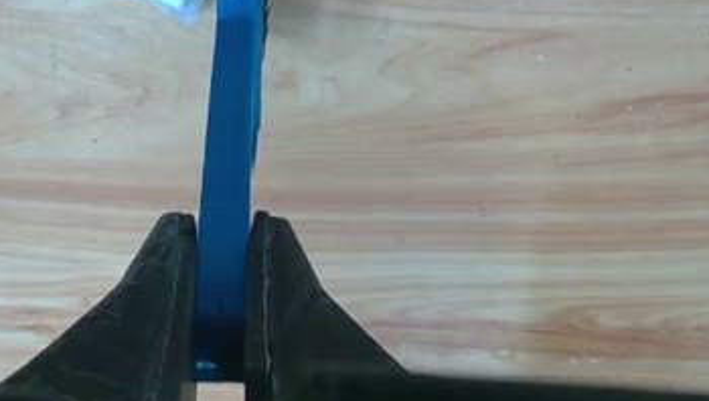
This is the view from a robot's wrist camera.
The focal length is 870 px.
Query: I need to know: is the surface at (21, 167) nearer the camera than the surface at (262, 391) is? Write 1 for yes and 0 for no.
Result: 0
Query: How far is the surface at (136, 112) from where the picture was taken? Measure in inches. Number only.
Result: 11.2
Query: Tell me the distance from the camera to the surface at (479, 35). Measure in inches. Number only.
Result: 10.7
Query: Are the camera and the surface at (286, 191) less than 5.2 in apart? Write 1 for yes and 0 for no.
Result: 0
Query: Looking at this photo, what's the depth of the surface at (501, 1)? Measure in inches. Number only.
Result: 10.5
